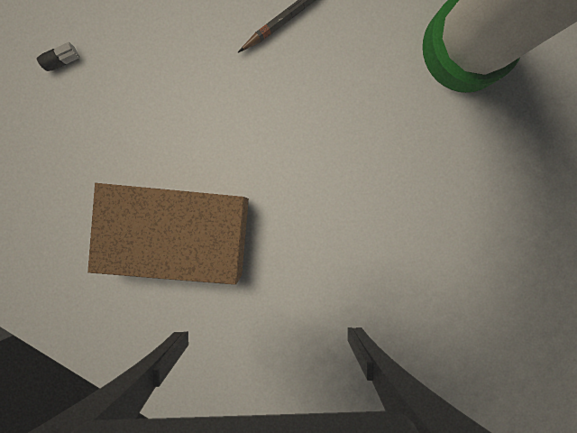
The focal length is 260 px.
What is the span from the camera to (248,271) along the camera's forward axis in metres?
0.254

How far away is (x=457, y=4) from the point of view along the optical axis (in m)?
0.220

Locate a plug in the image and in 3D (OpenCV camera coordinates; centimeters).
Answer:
[58, 57], at (-21.2, -14.7, 23.5)

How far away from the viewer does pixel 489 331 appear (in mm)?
265

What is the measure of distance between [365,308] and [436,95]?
228mm

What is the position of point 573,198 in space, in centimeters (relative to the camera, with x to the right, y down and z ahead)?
(29.6, -1.9, 26.5)

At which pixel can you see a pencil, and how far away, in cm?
(276, 23), 24.1 cm

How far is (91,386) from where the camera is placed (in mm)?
592

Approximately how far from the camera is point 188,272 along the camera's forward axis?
0.715ft

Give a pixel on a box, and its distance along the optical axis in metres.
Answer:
[167, 234], 0.217 metres

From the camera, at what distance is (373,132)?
0.256 meters

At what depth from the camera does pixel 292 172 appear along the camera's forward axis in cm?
25.4

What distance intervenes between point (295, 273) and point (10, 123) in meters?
0.309

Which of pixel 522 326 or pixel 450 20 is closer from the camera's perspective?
pixel 450 20

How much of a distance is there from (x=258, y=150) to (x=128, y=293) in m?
0.190

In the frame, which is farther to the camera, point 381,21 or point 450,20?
point 381,21

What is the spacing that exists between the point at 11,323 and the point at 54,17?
0.296 m

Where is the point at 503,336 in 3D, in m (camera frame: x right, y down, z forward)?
(0.223, 0.125, 0.265)

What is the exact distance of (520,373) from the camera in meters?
0.267
